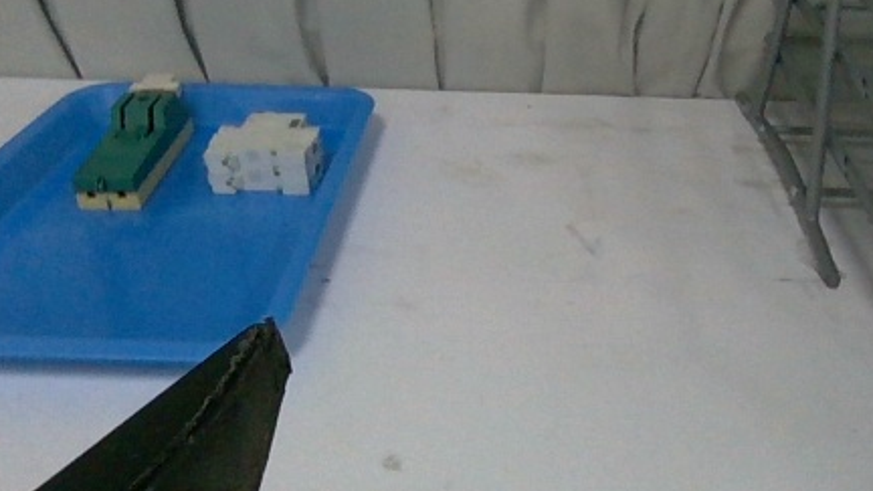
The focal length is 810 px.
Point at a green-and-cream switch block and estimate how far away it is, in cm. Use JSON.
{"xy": [132, 144], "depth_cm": 61.2}
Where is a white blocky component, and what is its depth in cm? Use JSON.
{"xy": [265, 154], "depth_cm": 59.4}
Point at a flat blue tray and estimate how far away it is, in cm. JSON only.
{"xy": [3, 291], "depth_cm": 50.7}
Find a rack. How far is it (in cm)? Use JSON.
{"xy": [823, 192], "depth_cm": 60.9}
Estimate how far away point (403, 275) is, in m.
0.532
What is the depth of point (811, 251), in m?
0.570
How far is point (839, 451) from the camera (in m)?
0.419
